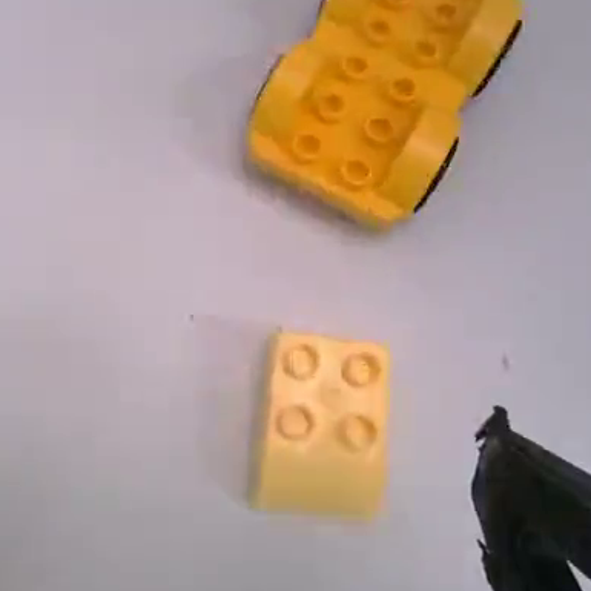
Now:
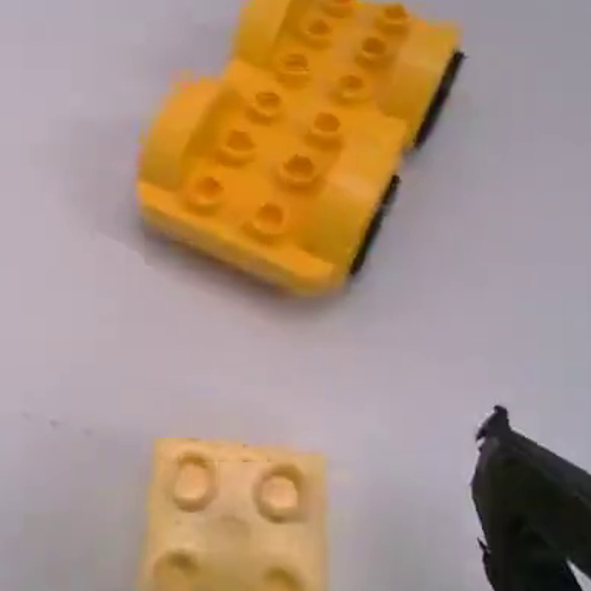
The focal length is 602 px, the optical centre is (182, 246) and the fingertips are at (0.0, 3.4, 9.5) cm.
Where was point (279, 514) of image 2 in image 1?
[360, 382]
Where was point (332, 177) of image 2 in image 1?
[407, 144]
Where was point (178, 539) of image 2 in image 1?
[293, 399]
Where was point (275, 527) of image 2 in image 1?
[357, 390]
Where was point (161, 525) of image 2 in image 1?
[281, 390]
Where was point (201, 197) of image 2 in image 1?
[305, 152]
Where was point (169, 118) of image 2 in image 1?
[282, 88]
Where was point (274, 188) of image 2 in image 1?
[359, 144]
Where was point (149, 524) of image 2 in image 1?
[272, 389]
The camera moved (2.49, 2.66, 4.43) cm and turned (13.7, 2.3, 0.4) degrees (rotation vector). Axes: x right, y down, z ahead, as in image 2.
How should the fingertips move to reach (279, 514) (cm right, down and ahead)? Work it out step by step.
Same point in image 1: (360, 382)
Lens distortion: small
With the camera's turn undone = (360, 382) rotated by (-13.7, -2.3, -0.4) degrees = (350, 541)
Shift in x = 350 - 279 = 71 px
Pixels from centre = 350 - 182 = 168 px
Depth = (focal length * move right - pixels from centre * move ahead) / shift = (602 * 2.49 - 168 * 4.43) / 71 = (1498.98 - 744.24) / 71 = 754.74 / 71 = 10.6 cm
Right of the camera = (x - centre x) * depth / focal length = (279 - 182) * 10.6 / 602 = 1.7 cm
Down from the camera = (y - centre y) * depth / focal length = (514 - 246) * 10.6 / 602 = 4.7 cm
From the fingertips = (right, down, depth) - fingertips = (1.7, 4.7, 10.6) - (0.0, 3.4, 9.5) = (1.7, 1.3, 1.1) cm
Between the fingers? maybe
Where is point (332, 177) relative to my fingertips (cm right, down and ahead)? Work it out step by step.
Same point in image 1: (407, 144)
Lens distortion: small
With the camera's turn undone = (407, 144) rotated by (-13.7, -2.3, -0.4) degrees = (377, 288)
Shift in y = 288 - 177 = 111 px
Pixels from centre = 288 - 246 = 42 px
Depth = (focal length * move down - pixels from centre * move ahead) / shift = (602 * 2.66 - 42 * 4.43) / 111 = (1601.32 - 186.06) / 111 = 1415.26 / 111 = 12.8 cm
Right of the camera = (x - centre x) * depth / focal length = (332 - 182) * 12.8 / 602 = 3.2 cm
Down from the camera = (y - centre y) * depth / focal length = (177 - 246) * 12.8 / 602 = -1.5 cm
From the fingertips = (right, down, depth) - fingertips = (3.2, -1.5, 12.8) - (0.0, 3.4, 9.5) = (3.2, -4.9, 3.3) cm
Between the fingers? no
